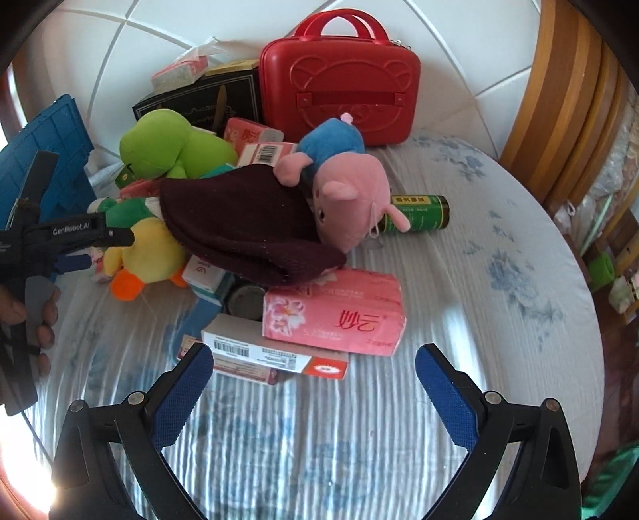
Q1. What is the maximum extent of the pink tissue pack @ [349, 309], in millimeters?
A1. About 115 mm

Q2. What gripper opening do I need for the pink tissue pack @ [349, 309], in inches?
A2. About 2.9 in

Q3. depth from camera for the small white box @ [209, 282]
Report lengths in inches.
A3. About 8.7 in

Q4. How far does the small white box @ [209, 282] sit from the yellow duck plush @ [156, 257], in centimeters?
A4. About 6.8 cm

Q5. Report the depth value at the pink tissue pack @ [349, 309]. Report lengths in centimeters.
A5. About 18.9 cm

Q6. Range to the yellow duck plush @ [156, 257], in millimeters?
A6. About 217 mm

